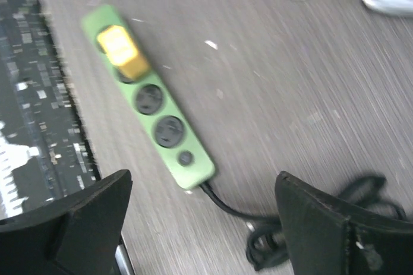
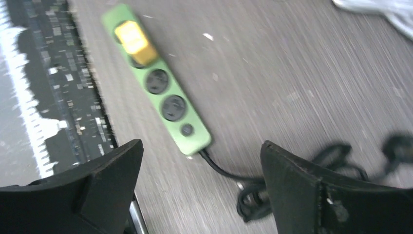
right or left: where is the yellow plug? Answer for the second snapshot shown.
Left.

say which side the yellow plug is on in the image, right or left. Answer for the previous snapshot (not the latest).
Left.

